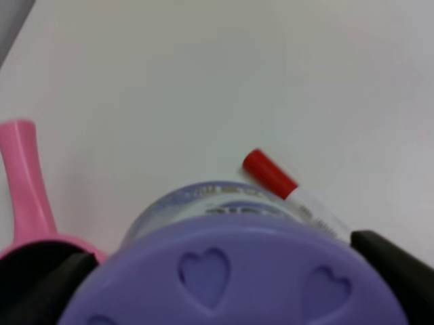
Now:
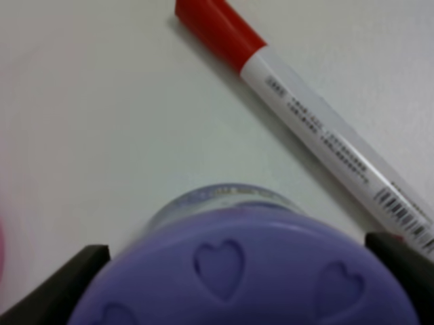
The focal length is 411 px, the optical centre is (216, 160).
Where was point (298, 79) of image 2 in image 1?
[319, 207]
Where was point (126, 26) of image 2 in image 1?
[215, 172]
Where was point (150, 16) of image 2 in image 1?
[229, 166]
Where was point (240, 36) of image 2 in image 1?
[283, 181]
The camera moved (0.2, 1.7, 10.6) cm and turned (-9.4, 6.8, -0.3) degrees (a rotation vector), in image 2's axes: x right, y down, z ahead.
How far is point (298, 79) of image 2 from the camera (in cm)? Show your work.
Match in image 1: (319, 207)
Lens distortion: small
With the camera's turn undone = (319, 207) rotated by (9.4, -6.8, 0.3) degrees = (268, 139)
Parallax in y = 139 - 79 = 60 px
Pixels from centre = 139 - 160 = -21 px
Depth = (focal length * move down - pixels from centre * move ahead) / parallax = (411 * 1.7 - (-21) * 10.6) / 60 = (698.7 - (-222.6)) / 60 = 921.3 / 60 = 15.4 cm
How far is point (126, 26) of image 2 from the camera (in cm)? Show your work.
Match in image 1: (215, 172)
Lens distortion: small
With the camera's turn undone = (215, 172) rotated by (9.4, -6.8, 0.3) degrees = (166, 104)
Parallax in y = 104 - 26 = 78 px
Pixels from centre = 104 - 160 = -56 px
Depth = (focal length * move down - pixels from centre * move ahead) / parallax = (411 * 1.7 - (-56) * 10.6) / 78 = (698.7 - (-593.6)) / 78 = 1292.3 / 78 = 16.6 cm
